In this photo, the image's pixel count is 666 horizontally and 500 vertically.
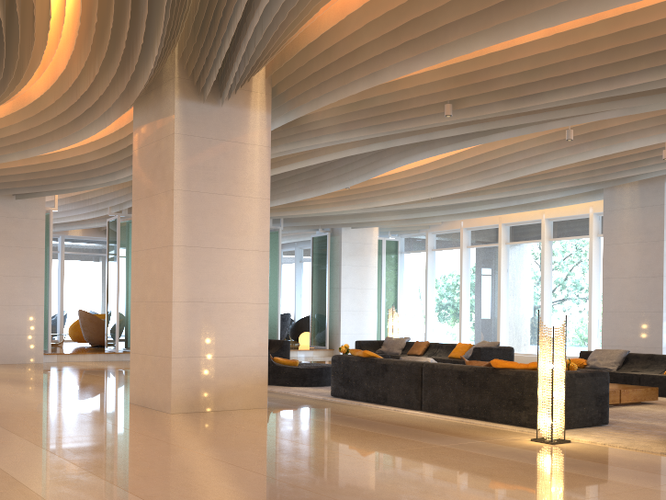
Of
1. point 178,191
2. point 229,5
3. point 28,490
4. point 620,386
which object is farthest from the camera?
point 620,386

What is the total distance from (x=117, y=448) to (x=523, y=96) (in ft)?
19.0

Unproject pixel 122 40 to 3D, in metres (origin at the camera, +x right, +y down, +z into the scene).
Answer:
(-2.07, -2.04, 8.13)

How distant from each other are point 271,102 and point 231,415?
3969 mm

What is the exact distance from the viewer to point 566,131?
11.1 m

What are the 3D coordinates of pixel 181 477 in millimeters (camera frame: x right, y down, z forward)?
(-1032, 1546, 5420)

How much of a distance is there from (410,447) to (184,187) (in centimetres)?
405

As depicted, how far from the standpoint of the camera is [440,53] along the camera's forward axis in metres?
7.84

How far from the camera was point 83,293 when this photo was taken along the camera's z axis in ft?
84.5

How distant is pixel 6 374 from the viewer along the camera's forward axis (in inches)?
558

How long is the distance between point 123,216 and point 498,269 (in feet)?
30.7

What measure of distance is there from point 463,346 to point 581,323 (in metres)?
4.47

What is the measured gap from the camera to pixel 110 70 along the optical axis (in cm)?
910

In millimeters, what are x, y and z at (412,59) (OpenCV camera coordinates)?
(769, -1853, 8163)

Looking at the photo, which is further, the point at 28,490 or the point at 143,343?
the point at 143,343

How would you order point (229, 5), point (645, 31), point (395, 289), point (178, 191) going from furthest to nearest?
point (395, 289) → point (178, 191) → point (645, 31) → point (229, 5)

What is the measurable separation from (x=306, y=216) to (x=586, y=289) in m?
6.75

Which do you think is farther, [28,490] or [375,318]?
[375,318]

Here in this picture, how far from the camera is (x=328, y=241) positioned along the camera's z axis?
22.4 m

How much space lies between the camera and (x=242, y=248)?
9558 millimetres

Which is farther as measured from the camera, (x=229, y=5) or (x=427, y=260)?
(x=427, y=260)

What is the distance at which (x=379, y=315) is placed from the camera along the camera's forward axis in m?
23.5

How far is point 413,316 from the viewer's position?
23680 mm
